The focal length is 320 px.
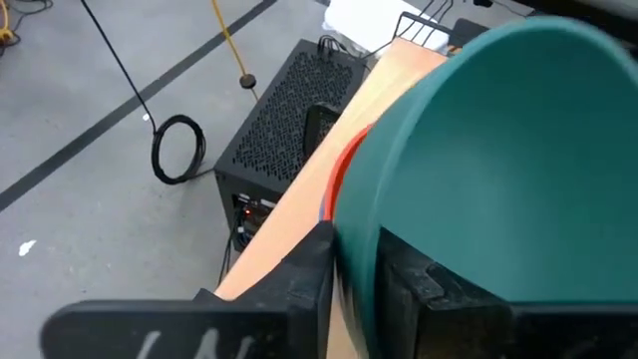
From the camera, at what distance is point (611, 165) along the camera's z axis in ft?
0.441

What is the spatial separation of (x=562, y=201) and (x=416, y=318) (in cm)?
12.4

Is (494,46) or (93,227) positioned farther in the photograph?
(93,227)

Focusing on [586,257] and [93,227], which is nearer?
[586,257]

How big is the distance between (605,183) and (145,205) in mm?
1453

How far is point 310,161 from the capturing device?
302mm

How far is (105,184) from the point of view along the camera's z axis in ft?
4.398

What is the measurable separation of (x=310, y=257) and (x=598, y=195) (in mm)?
139

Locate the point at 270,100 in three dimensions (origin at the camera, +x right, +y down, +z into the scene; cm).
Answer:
(-14.7, -23.9, 93.1)

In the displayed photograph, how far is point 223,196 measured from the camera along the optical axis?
0.886 meters

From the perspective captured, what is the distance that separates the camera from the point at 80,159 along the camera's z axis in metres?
1.390

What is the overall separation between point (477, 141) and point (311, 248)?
0.096 meters

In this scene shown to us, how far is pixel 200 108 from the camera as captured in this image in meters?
1.625

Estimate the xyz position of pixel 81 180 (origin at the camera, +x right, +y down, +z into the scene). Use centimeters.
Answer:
(-100.4, -0.9, 133.4)

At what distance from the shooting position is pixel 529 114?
0.134 metres

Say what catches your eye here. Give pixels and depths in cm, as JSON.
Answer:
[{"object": "black box", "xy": [290, 120], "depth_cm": 90.1}]

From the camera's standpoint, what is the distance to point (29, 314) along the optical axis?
106.0 centimetres

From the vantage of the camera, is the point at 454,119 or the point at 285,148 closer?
the point at 454,119
